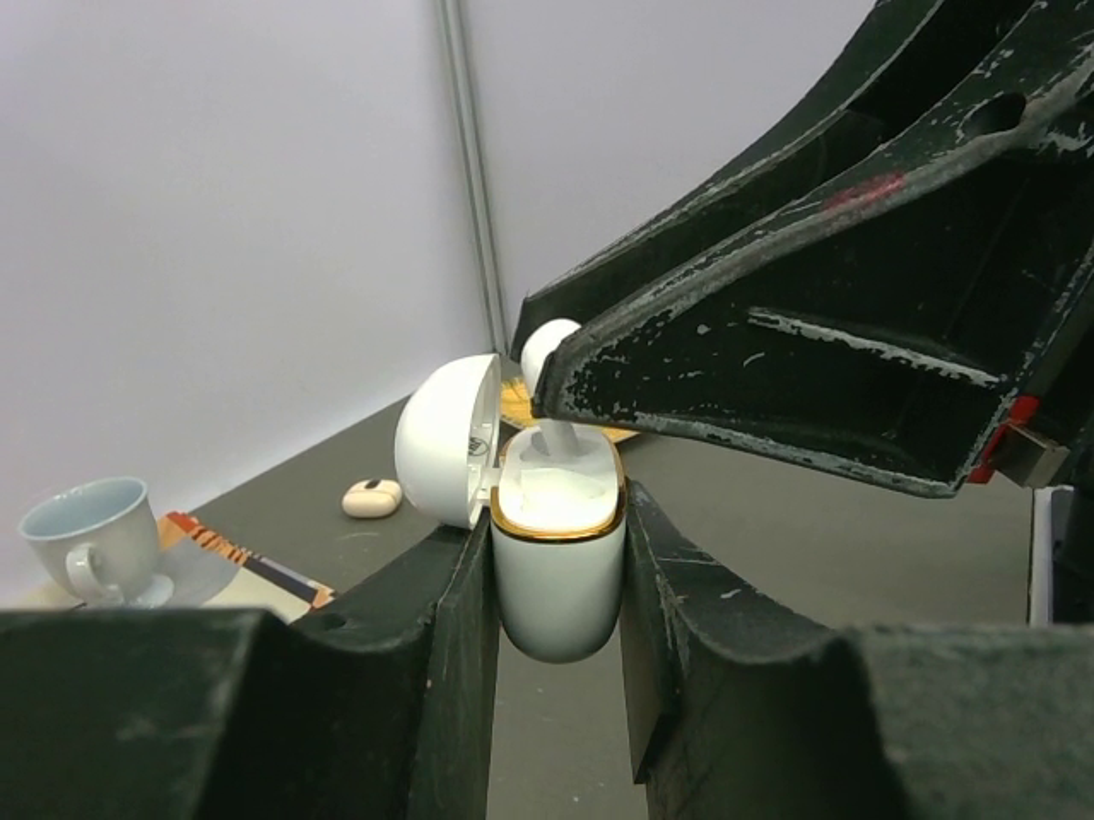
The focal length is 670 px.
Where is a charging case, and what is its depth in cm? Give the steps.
Pixel: (556, 511)
Edge pixels: (437, 372), (616, 617)
Size in pixels = sqrt((616 - 437)**2 + (617 - 372)**2) = 303 px
Actual size ~ 5.1 cm
Distance = focal length * actual size / size in pixels = 670 * 5.1 / 303 = 11.3 cm
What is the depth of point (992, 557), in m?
0.487
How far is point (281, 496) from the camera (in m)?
0.690
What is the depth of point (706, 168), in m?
0.792
